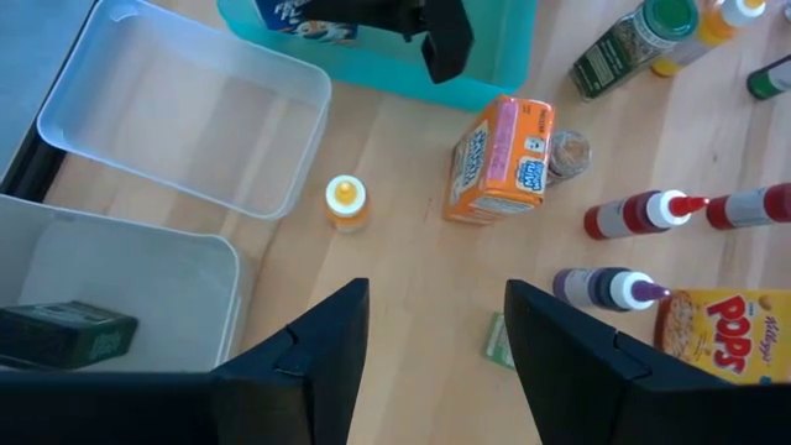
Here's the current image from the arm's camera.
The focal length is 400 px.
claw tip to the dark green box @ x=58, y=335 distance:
0.274 metres.
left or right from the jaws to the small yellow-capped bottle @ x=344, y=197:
Left.
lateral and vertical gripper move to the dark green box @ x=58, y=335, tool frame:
0.228 metres left and 0.096 metres down.
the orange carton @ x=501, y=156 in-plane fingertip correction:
0.055 metres right and 0.010 metres up.
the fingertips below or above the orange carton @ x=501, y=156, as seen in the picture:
Below.
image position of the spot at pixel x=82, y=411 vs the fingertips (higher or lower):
Lower.
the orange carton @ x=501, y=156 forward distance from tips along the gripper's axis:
0.161 metres.
